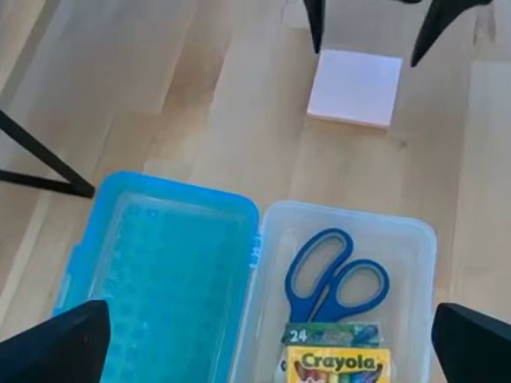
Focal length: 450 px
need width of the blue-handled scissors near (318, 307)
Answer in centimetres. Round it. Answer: Around 8 centimetres across.
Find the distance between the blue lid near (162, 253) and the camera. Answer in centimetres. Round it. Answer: The camera is 38 centimetres from the blue lid near (162, 253).
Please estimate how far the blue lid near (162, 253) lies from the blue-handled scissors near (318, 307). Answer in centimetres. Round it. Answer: My estimate is 14 centimetres.
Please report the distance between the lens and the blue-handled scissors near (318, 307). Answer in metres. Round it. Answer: Somewhere near 0.36 metres.
